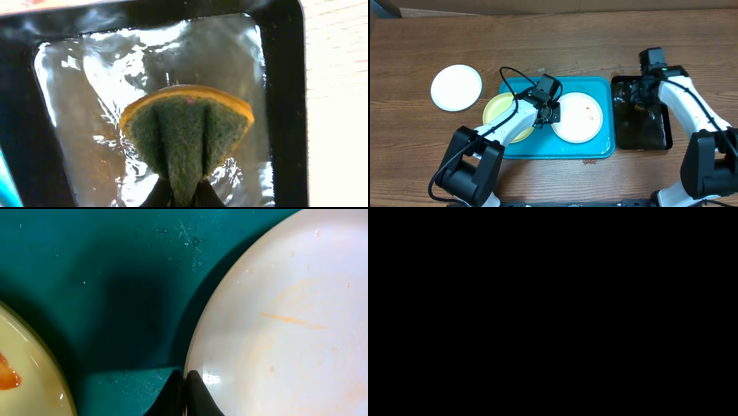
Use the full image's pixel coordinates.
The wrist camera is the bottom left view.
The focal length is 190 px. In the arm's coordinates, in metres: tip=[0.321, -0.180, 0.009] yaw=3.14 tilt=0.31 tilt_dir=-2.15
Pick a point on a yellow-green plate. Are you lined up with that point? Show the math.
Yellow-green plate: pixel (24, 370)
Where the gripper would land: (180, 368)
Error right in the picture: about -0.076 m
Error up in the picture: about 0.007 m
Picture right, in the arm's axes = (cos(yaw), sin(yaw)) = (cos(3.14), sin(3.14)) = (-1.000, 0.002)
Picture up, in the arm's axes = (-sin(yaw), cos(yaw)) = (-0.002, -1.000)
Move = error right * picture right + error up * picture up = -0.076 * (-1.000, 0.002) + 0.007 * (-0.002, -1.000) = (0.076, -0.007) m
Target = tip + move = (0.321, -0.180) + (0.076, -0.007) = (0.397, -0.187) m
Distance to move = sqrt(0.076^2 + (-0.007)^2) = 0.076 m
Lined up (within 0.02 m)? 0.076 >= 0.02, so no
